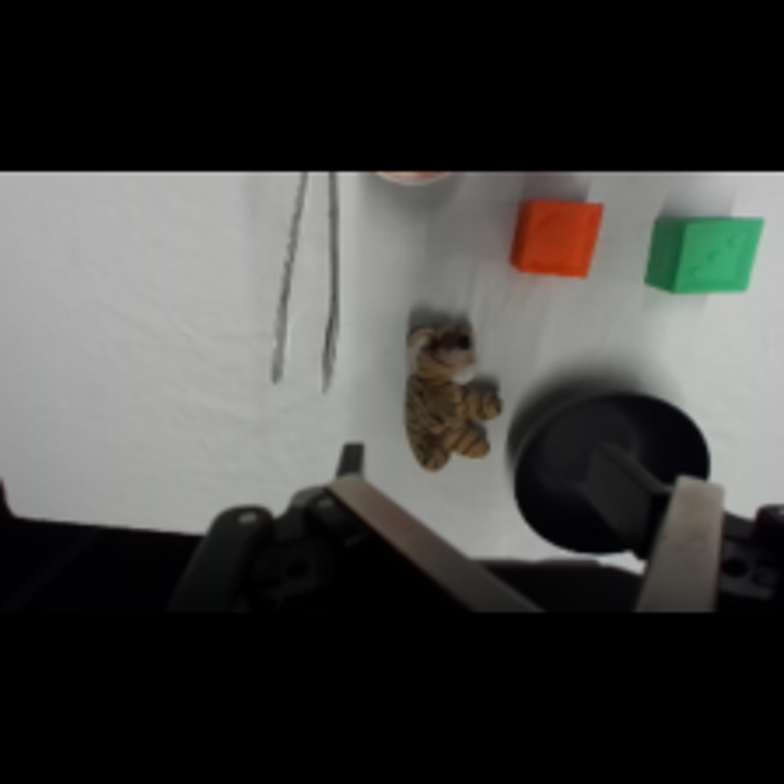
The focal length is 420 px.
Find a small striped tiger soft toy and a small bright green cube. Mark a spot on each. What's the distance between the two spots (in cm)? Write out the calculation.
Small striped tiger soft toy: at (442, 414), depth ≈ 36.6 cm
Small bright green cube: at (687, 253), depth ≈ 32.4 cm
Offset in the image plane ≈ 22.2 cm
Depth offset = 36.6 − 32.4 = 4.2 cm
Straight-line distance = √(offset in the image plane² + depth offset²) = √(22.2² + 4.2²) = 22.6 cm
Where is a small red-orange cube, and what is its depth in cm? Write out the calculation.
Position in the image: (554, 239)
Edge pixels: (517, 235), (594, 241)
Apparent size = √((594 − 517)² + (241 − 235)²) = 77 px
Actual size ≈ 5.9 cm
Depth = focal length × actual size / apparent size = 420 × 5.9 / 77 = 32.2 cm
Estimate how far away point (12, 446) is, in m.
0.494
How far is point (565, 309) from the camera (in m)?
0.395
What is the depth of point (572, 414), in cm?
42.3
